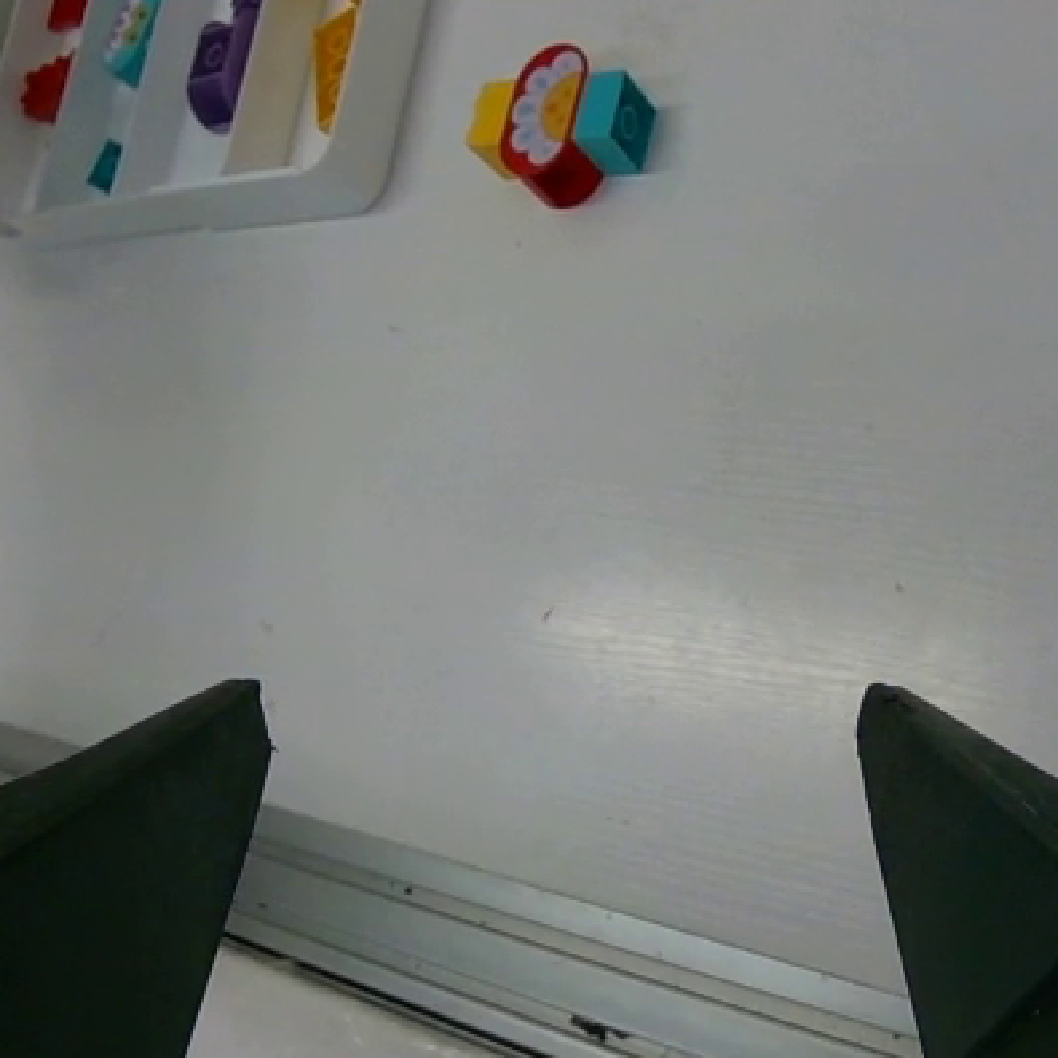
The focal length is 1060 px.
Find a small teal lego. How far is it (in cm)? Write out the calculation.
Pixel: (614, 119)
Endpoints: (602, 168), (629, 76)
Span in the image = sqrt((629 - 602)**2 + (168 - 76)**2) = 96 px
Real span ~ 3.9 cm
Distance from the camera = focal length * real span / span in the image = 1060 * 3.9 / 96 = 43.1 cm
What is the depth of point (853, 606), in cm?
38.0
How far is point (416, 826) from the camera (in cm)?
45.4
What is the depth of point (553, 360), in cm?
46.7
